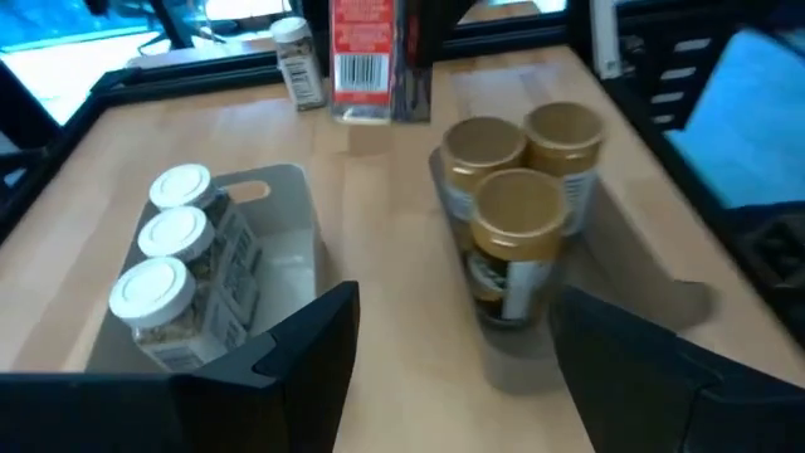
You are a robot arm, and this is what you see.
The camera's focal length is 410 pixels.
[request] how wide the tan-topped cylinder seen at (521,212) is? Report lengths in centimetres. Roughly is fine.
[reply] 5 centimetres
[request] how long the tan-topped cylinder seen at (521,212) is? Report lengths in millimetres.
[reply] 108 millimetres
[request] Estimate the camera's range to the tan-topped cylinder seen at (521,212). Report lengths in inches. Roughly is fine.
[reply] 10 inches
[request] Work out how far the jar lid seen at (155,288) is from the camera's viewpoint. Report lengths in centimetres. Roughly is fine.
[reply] 24 centimetres
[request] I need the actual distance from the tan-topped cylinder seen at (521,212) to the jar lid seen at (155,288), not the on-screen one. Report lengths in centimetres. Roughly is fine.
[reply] 22 centimetres
